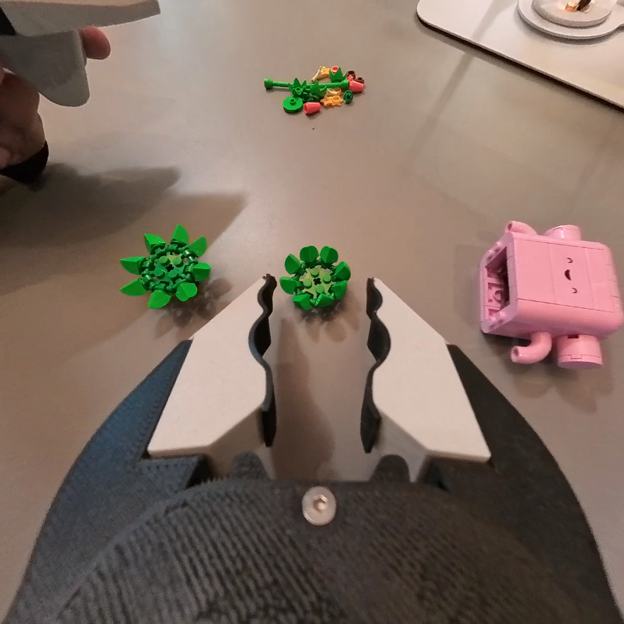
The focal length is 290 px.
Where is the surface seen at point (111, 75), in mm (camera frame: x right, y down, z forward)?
(-173, -206, 252)

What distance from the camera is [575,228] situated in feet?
0.482

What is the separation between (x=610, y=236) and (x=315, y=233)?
0.184m

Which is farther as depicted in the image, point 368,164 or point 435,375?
point 368,164

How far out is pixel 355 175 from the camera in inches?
7.88

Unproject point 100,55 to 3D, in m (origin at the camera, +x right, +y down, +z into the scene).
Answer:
(-0.127, -0.155, 0.175)

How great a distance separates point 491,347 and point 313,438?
106 millimetres

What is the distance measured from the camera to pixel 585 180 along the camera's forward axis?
187 mm

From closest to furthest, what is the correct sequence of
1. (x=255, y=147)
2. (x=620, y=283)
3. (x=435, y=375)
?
(x=435, y=375), (x=620, y=283), (x=255, y=147)

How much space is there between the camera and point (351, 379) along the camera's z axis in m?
0.154

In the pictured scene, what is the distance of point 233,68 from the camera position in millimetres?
247

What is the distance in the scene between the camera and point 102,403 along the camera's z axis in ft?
0.516

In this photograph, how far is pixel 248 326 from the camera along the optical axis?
99 millimetres

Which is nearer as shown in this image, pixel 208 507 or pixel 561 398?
pixel 208 507

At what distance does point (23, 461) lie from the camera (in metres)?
0.150

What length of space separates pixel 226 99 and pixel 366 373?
9.53 inches

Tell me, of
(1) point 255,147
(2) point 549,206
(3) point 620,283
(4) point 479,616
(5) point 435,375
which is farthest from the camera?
(1) point 255,147

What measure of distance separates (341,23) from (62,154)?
0.265 metres

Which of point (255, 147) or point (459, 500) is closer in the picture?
point (459, 500)

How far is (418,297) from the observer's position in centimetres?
16.7

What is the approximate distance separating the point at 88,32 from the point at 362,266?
20.4 cm

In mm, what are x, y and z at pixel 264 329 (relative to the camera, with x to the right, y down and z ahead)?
(-17, 6, 107)

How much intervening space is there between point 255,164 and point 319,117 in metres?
0.066
